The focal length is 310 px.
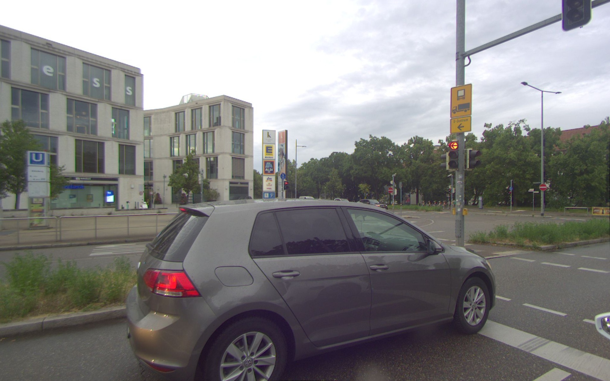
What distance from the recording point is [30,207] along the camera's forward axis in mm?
15646

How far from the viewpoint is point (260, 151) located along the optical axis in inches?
1536

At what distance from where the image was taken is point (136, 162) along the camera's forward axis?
37.7 metres

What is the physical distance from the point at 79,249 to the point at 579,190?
5715cm

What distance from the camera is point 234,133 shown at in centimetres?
5471

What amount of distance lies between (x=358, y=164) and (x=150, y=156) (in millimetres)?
38648

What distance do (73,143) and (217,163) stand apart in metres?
19.1

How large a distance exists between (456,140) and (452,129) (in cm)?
5182

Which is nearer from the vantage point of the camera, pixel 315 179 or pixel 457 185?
pixel 457 185

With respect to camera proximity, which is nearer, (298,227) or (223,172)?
(298,227)

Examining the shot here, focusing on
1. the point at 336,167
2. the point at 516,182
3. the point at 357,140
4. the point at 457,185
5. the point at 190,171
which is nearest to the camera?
the point at 190,171

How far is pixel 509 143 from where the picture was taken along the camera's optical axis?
4764 cm

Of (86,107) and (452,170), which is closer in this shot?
(86,107)

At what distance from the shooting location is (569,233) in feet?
37.9

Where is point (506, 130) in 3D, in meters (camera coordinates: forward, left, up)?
(48.42, -30.89, 9.23)

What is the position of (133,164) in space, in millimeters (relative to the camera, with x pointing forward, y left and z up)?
(37606, 20855, 3280)

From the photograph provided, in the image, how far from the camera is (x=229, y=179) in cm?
4916

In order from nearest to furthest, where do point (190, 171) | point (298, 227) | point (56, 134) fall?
point (298, 227), point (190, 171), point (56, 134)

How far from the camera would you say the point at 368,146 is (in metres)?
61.3

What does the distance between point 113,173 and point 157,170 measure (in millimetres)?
21089

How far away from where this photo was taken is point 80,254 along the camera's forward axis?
9.03 meters

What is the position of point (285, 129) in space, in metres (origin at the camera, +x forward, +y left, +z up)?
(39.37, 2.79, 7.65)

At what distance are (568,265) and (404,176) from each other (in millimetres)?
52905
